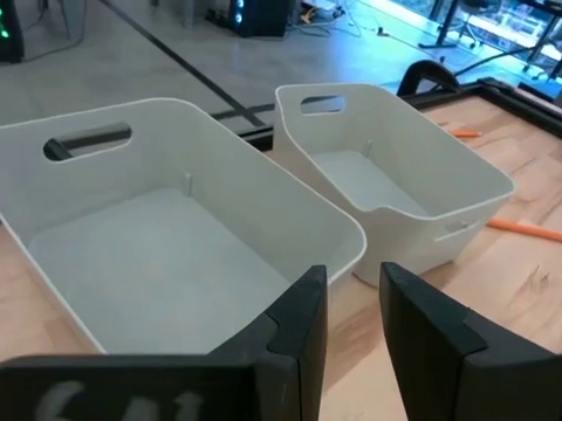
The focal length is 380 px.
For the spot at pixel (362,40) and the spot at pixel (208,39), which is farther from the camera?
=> spot at pixel (362,40)
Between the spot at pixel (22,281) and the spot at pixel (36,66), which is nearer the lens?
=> spot at pixel (22,281)
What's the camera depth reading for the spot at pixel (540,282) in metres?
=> 0.3
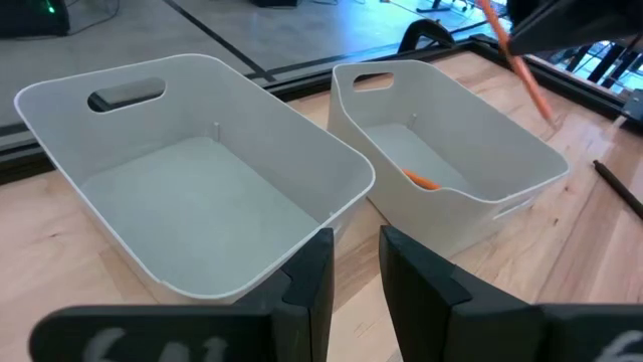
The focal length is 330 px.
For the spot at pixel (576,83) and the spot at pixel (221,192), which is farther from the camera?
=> spot at pixel (576,83)
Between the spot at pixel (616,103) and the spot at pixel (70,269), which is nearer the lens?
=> spot at pixel (70,269)
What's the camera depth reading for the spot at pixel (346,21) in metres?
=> 3.1
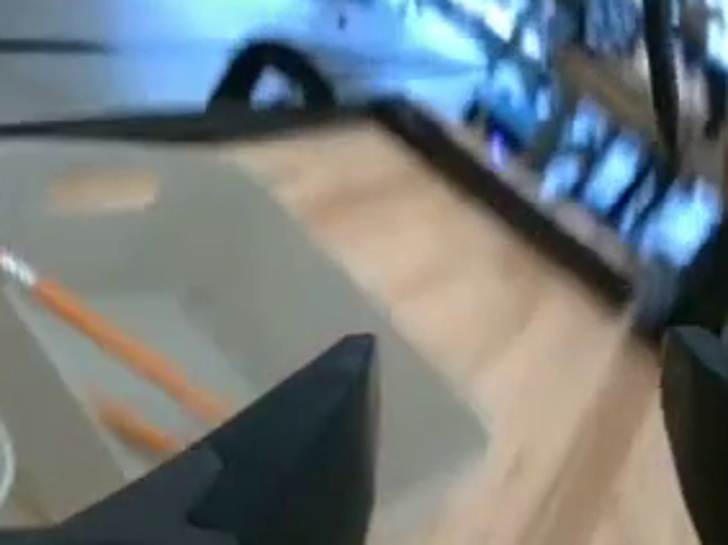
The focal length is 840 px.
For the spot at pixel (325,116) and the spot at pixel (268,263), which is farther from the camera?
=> spot at pixel (325,116)
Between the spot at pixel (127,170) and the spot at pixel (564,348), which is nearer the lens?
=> spot at pixel (127,170)
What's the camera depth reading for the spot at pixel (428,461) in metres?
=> 0.4
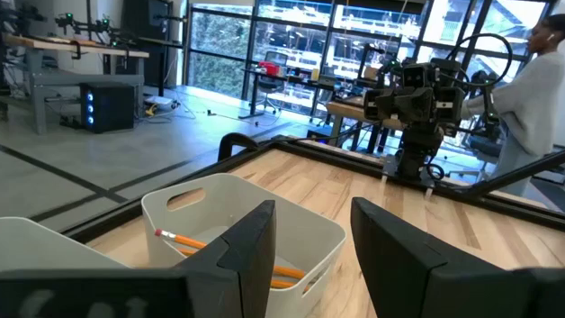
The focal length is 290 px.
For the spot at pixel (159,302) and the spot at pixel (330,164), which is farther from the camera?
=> spot at pixel (330,164)
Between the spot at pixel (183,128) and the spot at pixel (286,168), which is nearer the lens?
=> spot at pixel (286,168)
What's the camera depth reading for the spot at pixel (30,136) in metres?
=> 2.6
